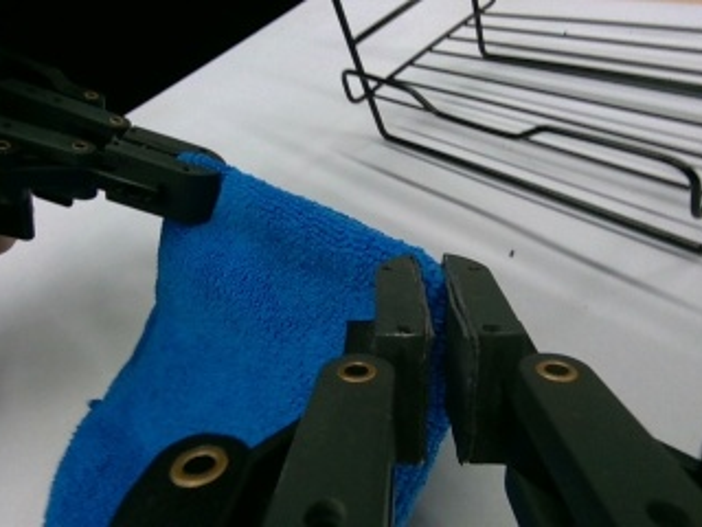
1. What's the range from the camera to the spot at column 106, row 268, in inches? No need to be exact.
Around 13 in.
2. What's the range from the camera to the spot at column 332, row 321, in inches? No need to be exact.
Around 6 in.
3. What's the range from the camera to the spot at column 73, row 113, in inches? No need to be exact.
Around 8 in.
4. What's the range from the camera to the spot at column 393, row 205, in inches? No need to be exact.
Around 10 in.
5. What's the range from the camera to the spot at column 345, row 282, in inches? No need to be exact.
Around 6 in.
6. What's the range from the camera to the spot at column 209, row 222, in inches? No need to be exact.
Around 8 in.
